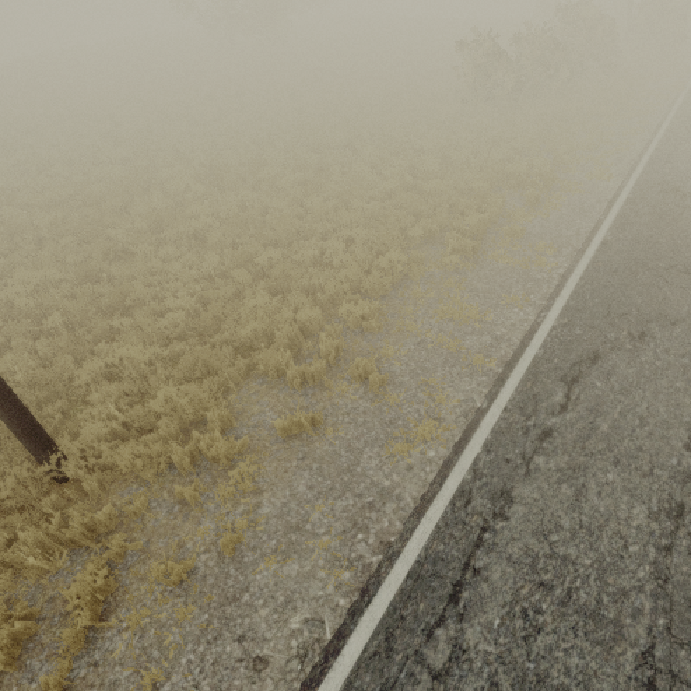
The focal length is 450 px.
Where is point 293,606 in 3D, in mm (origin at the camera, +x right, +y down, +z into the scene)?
(-553, 2789, 4715)

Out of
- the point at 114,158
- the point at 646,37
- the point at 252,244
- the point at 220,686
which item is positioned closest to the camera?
the point at 220,686

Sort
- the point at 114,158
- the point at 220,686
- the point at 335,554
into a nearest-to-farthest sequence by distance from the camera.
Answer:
the point at 220,686 → the point at 335,554 → the point at 114,158

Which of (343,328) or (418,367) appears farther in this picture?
(343,328)

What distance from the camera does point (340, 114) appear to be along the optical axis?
2016 cm

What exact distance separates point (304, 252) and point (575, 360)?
6011mm

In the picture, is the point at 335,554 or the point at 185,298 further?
the point at 185,298

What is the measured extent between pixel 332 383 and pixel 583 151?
44.0 feet

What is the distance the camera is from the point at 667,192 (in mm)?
11545

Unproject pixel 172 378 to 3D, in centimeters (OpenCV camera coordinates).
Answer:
(-286, 56, 757)

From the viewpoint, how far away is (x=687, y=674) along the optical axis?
3.73 m

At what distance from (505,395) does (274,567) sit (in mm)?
3971

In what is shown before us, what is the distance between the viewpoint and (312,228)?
1119 cm

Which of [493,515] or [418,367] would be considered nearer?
[493,515]

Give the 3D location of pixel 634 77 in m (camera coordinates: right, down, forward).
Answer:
(13.77, -12.71, 21.11)

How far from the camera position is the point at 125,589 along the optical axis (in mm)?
4900

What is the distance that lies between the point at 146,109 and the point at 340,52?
672 inches

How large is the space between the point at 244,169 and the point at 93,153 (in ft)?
18.7

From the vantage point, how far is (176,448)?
6.05 m

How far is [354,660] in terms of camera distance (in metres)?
4.14

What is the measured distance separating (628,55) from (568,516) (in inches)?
1217

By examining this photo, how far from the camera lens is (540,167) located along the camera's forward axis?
43.5 feet
